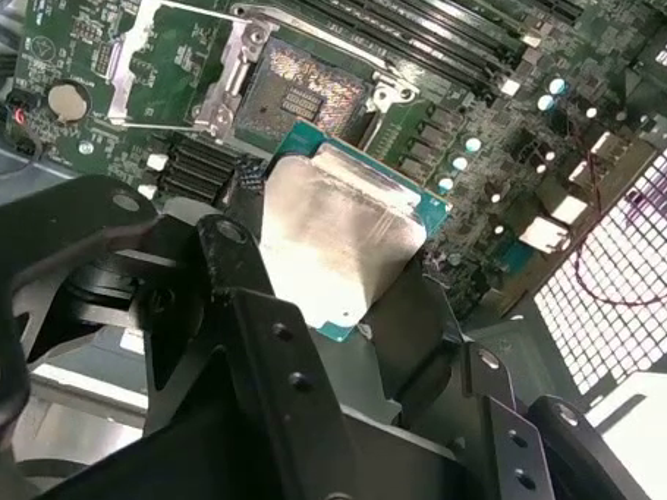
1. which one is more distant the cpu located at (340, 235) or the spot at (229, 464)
the cpu located at (340, 235)
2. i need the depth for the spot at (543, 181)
around 0.340 m
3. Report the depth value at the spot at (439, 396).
around 0.112 m
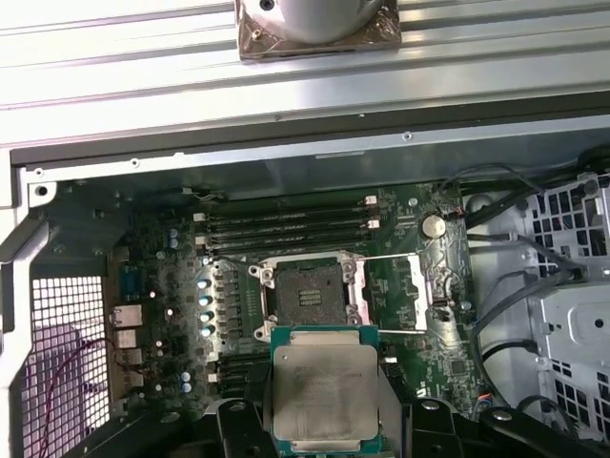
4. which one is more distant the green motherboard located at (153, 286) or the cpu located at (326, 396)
the green motherboard
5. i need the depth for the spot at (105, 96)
around 0.370 m
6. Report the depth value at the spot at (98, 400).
around 0.278 m
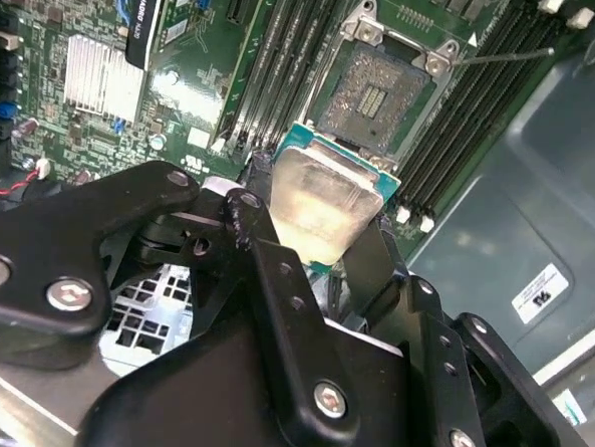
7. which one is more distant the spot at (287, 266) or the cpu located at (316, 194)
the cpu located at (316, 194)
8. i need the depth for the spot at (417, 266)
around 0.314 m
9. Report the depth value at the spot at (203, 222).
around 0.103 m
